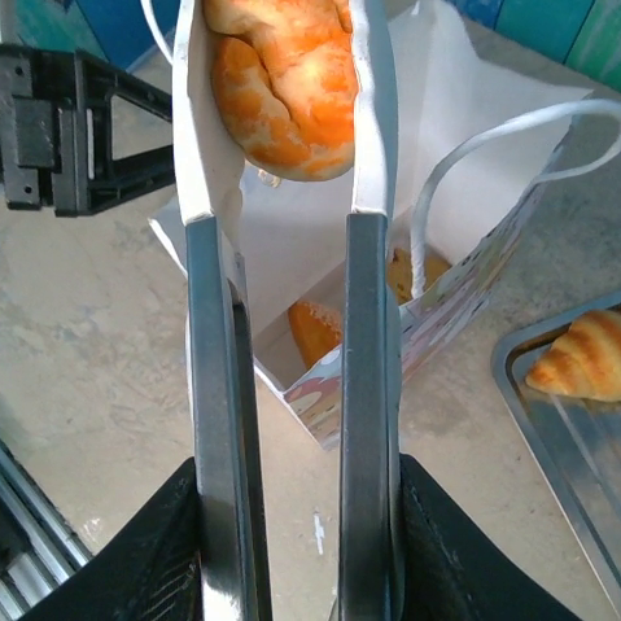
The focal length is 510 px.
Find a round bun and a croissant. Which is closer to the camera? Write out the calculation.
Round bun: at (284, 83), depth ≈ 12.0 cm
Croissant: at (612, 355), depth ≈ 40.6 cm
Depths: 12.0 < 40.6
Answer: round bun
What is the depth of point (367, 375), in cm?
8.4
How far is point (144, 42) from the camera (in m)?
0.71
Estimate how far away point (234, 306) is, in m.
0.10
